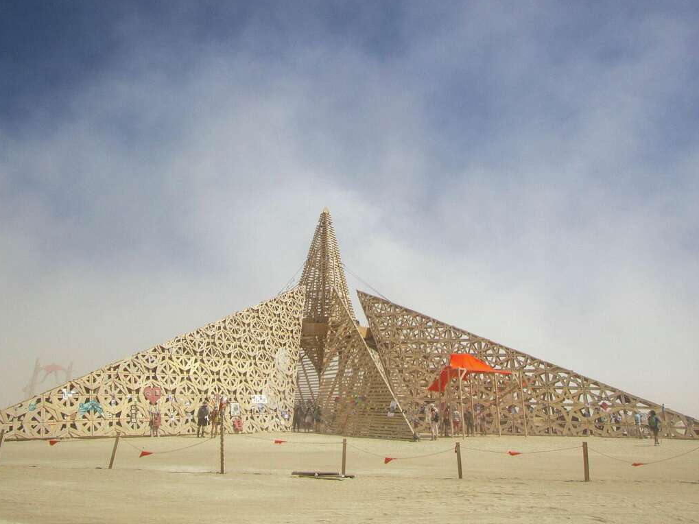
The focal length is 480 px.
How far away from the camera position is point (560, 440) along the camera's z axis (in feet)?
54.0

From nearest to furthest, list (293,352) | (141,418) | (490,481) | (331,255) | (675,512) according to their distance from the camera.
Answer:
(675,512) → (490,481) → (141,418) → (293,352) → (331,255)

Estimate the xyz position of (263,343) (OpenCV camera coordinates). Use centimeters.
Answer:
(-359, 345, 2007)

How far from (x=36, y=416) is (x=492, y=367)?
1529 centimetres

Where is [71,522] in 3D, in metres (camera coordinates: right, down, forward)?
(-2.44, 2.30, 4.19)

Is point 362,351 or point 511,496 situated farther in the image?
point 362,351

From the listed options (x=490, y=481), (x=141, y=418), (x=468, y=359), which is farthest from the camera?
(x=468, y=359)

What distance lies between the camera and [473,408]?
65.4 feet

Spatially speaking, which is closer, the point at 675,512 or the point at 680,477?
the point at 675,512

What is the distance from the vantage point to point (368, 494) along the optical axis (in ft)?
20.0

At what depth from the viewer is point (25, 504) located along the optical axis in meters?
4.96

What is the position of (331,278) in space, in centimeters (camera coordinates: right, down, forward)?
(-93, 94, 2491)

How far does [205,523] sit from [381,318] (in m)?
19.2

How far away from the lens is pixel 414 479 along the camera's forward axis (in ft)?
24.6

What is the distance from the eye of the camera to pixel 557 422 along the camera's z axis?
18748 mm

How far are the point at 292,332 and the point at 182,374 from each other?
6.13 m

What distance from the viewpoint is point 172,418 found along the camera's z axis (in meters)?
16.0

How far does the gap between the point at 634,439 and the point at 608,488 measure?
12524mm

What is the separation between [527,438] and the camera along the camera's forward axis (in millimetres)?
17502

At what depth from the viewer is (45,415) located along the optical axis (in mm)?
13399

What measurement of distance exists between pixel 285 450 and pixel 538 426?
11335 millimetres

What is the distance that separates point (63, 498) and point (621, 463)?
33.3ft

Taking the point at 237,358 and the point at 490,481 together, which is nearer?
the point at 490,481
